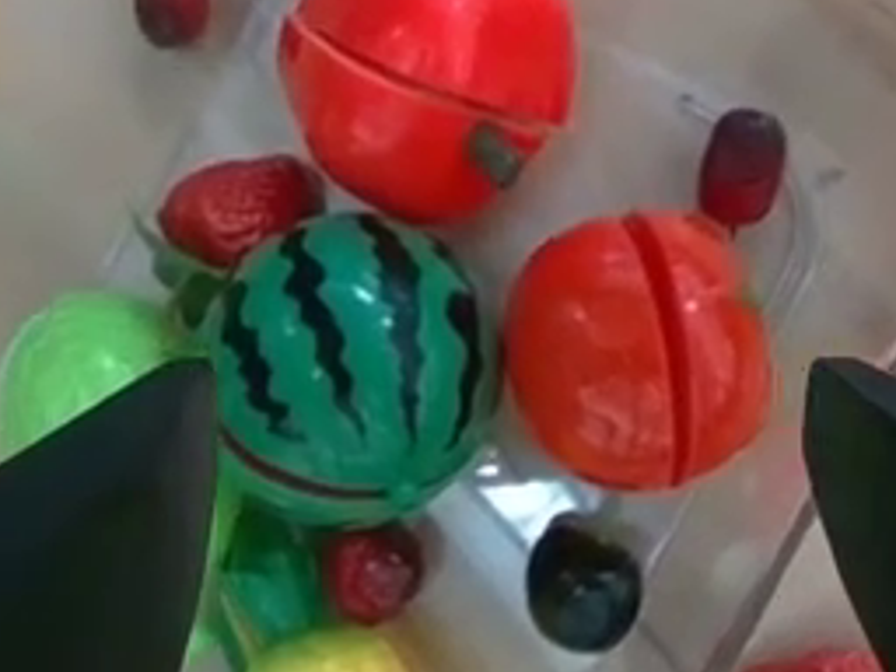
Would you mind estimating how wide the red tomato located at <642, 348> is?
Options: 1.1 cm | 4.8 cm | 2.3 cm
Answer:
4.8 cm
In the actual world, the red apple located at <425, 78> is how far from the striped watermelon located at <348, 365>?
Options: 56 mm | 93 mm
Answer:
56 mm
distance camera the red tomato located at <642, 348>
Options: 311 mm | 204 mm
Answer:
204 mm
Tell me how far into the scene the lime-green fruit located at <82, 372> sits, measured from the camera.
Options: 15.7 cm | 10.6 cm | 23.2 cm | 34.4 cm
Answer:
23.2 cm
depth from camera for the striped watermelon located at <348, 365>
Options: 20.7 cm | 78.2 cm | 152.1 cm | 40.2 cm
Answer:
20.7 cm
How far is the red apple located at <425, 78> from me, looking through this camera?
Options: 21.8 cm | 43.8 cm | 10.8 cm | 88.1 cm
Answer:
21.8 cm
